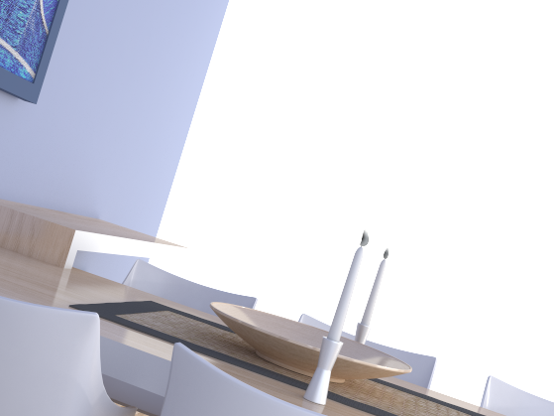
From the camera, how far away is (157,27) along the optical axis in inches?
158

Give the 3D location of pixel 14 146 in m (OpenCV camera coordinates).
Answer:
(-0.93, -0.22, 3.05)

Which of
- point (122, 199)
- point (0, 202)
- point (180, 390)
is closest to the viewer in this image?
point (180, 390)

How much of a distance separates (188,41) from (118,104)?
2.58 ft

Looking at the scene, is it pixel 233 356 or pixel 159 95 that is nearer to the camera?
pixel 233 356

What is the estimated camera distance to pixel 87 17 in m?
3.31

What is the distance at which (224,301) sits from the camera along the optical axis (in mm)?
2933

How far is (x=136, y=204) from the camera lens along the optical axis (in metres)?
4.40

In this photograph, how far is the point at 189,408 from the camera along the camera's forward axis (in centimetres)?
137

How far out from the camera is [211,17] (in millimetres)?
4697

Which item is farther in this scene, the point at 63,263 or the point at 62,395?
the point at 63,263

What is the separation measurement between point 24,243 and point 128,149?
58.5 inches

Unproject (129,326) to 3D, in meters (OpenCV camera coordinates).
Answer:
(-0.32, 0.25, 1.88)

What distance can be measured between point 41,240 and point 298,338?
35.1 inches

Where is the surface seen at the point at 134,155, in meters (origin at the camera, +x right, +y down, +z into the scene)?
(-0.69, -0.25, 4.19)

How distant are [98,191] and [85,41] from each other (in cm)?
79

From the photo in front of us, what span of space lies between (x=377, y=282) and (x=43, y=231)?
1.02m

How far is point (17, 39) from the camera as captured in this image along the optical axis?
2.73 meters

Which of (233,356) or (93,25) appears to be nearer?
(233,356)

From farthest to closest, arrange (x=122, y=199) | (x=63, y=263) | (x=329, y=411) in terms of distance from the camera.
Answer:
(x=122, y=199) → (x=63, y=263) → (x=329, y=411)

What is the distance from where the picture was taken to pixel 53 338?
141cm

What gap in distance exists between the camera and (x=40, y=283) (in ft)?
6.98

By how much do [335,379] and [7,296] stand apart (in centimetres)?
76
